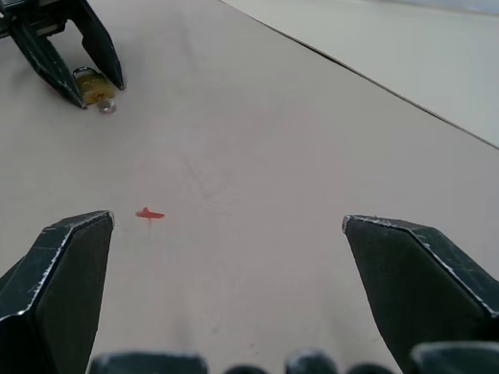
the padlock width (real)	2.5 centimeters
